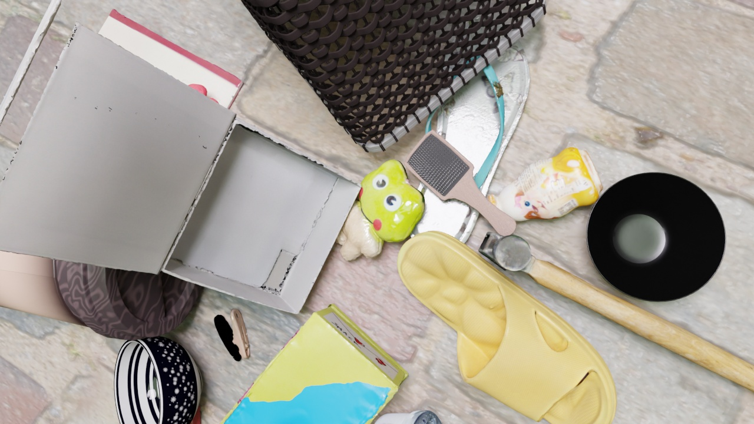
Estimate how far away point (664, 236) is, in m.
0.515
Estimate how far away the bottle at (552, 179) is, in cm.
55.8
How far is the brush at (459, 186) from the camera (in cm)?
55.7
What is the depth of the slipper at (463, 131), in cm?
58.1
